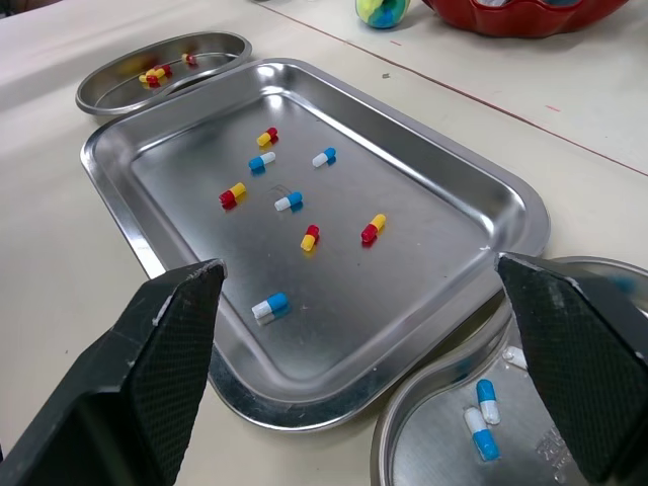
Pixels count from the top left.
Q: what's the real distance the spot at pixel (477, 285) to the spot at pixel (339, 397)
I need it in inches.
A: 3.5 in
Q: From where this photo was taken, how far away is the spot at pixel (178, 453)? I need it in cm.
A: 7.1 cm
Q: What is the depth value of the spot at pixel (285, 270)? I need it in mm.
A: 238 mm
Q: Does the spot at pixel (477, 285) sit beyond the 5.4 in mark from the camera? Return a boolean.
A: True
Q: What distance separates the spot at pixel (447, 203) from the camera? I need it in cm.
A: 26.3 cm
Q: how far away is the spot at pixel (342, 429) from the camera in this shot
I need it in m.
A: 0.172 m
